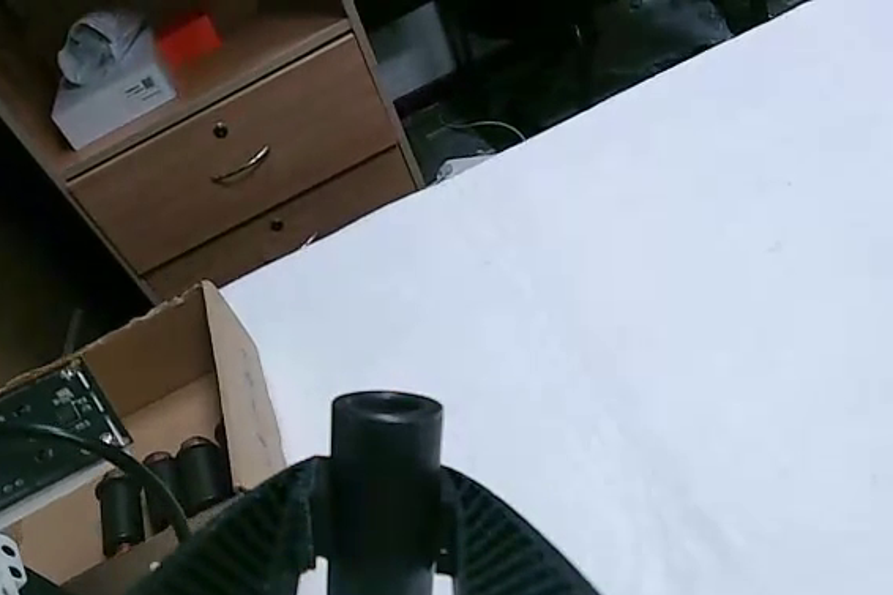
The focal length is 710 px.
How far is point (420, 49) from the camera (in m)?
1.448
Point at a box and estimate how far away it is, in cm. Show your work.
Pixel: (93, 109)
Edges: (53, 120), (160, 63)
Size in the image = sqrt((160 - 53)**2 + (120 - 63)**2) = 121 px
Physical size ~ 15.4 cm
Distance from the camera = focal length * physical size / size in the image = 710 * 15.4 / 121 = 90.4 cm
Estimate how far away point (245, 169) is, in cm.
94.7
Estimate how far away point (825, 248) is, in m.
0.272
